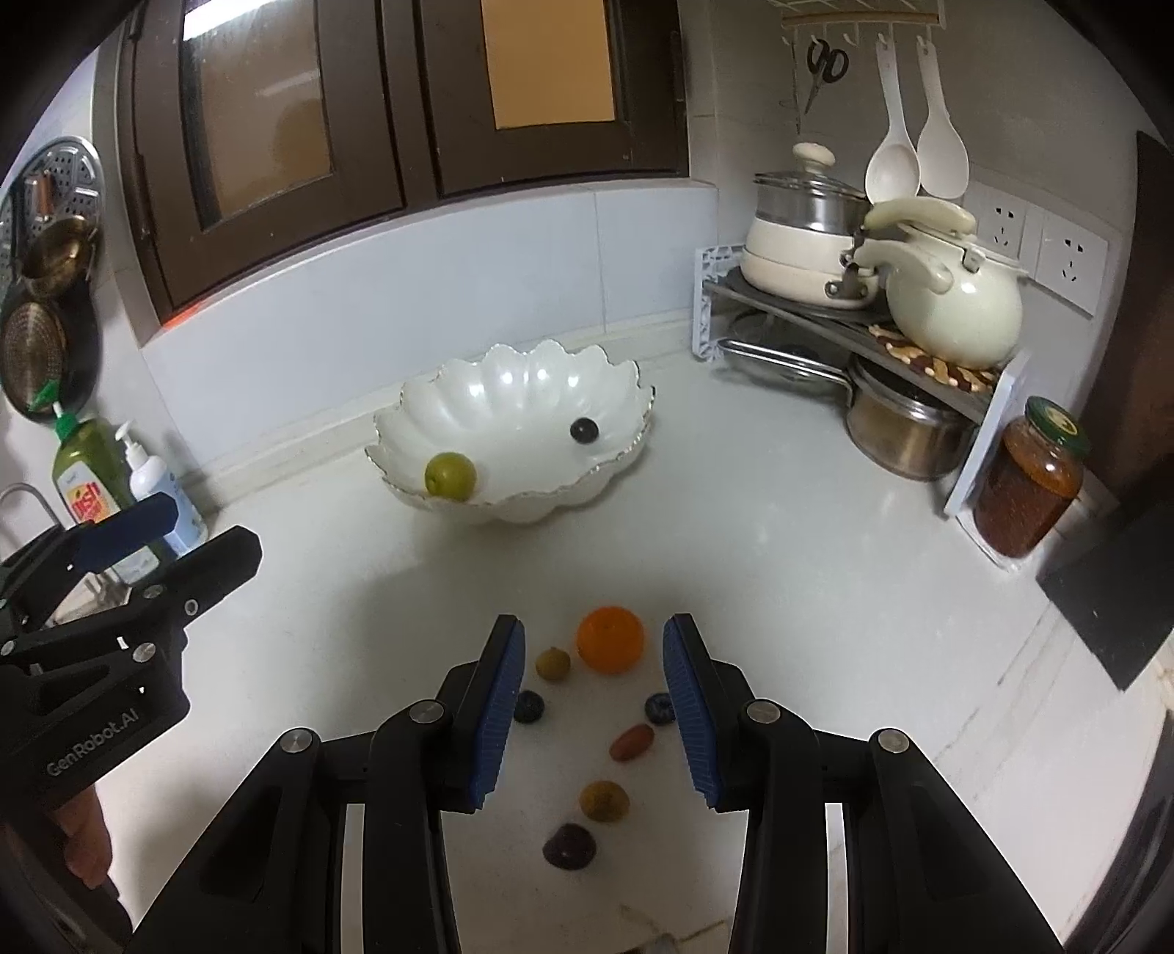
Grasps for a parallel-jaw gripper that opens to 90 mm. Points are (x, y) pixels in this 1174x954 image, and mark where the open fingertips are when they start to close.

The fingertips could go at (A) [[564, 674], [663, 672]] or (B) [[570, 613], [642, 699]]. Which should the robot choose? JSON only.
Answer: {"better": "B", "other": "slips"}

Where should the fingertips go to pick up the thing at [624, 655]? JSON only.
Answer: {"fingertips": [[564, 654], [660, 646]]}

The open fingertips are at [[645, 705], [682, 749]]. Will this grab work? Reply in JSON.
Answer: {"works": false, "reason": "slips"}

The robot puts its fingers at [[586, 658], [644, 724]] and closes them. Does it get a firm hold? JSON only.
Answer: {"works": false, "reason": "finger_hits_object"}

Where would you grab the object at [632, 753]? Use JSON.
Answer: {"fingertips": [[615, 723], [649, 770]]}

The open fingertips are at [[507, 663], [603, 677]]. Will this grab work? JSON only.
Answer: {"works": false, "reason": "blocked"}

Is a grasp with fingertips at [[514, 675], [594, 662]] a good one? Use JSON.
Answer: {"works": false, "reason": "blocked"}

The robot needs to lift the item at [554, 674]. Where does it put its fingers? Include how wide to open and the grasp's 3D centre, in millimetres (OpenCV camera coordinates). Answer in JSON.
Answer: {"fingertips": [[533, 648], [577, 693]], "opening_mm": 47, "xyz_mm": [-26, 112, 292]}

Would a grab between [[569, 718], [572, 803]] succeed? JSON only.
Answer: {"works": false, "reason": "slips"}

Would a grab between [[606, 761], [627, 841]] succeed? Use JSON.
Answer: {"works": true}

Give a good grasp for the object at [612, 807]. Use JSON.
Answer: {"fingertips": [[578, 764], [632, 843]]}

